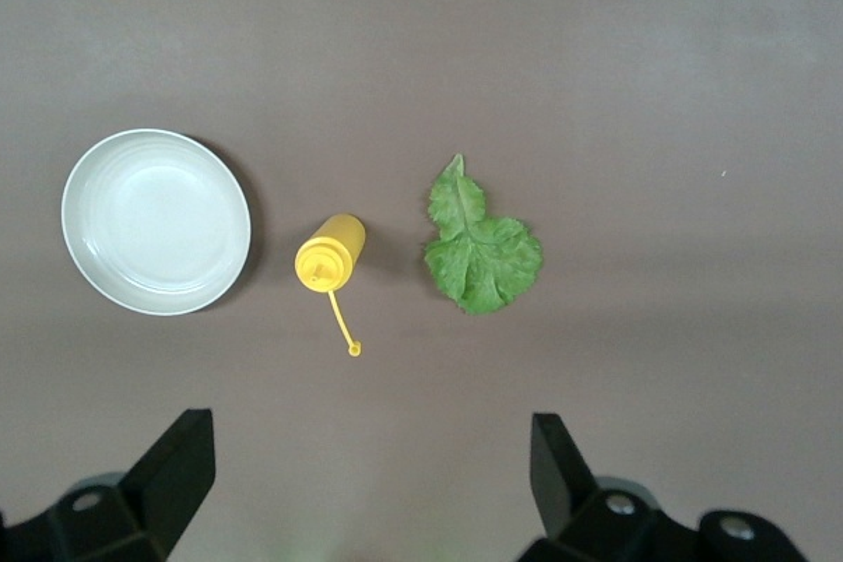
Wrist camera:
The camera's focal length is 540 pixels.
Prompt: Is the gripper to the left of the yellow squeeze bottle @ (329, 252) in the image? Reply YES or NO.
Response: NO

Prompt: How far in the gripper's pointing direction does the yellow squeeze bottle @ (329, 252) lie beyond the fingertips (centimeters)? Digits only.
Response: 27.6

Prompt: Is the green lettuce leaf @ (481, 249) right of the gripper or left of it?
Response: right

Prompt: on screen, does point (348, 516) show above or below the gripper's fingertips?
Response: below

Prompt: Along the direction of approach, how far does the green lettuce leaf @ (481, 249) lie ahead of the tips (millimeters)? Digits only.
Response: 409

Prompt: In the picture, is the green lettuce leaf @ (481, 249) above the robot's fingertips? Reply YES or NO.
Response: YES

